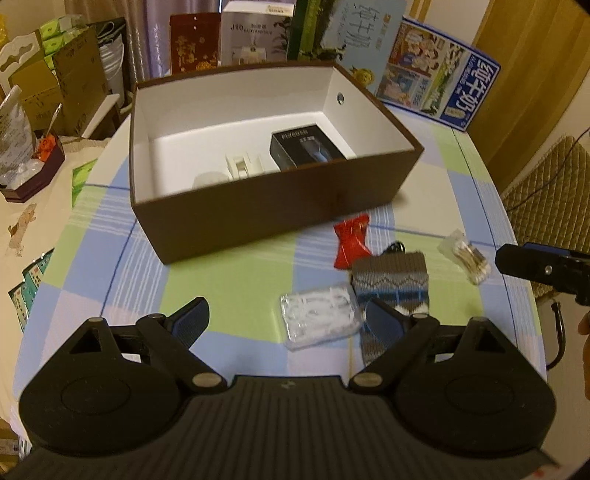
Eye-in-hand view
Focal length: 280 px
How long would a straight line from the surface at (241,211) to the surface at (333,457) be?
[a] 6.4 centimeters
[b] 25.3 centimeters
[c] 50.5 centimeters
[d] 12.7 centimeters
b
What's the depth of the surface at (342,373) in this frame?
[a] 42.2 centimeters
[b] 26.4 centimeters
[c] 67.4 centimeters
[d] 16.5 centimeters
b
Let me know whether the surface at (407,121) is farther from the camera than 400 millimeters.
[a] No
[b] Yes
b
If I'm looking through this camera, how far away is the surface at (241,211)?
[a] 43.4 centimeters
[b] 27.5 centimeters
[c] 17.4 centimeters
b
